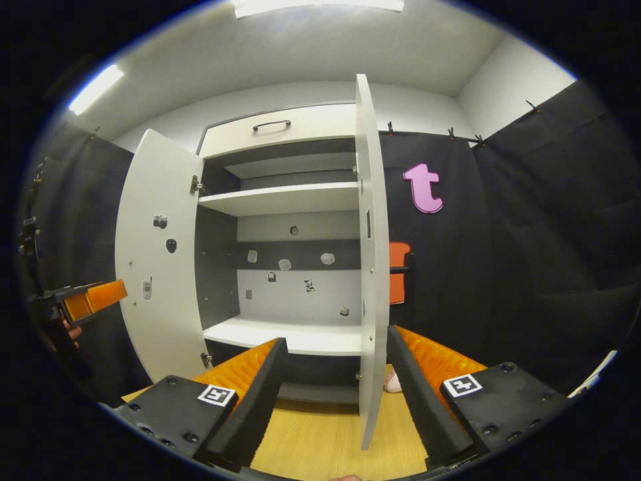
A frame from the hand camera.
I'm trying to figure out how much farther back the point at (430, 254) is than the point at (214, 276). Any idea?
10 cm

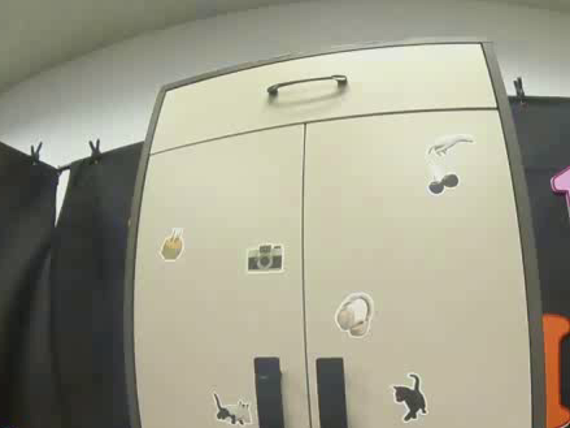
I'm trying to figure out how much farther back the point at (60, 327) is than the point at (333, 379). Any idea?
75 cm

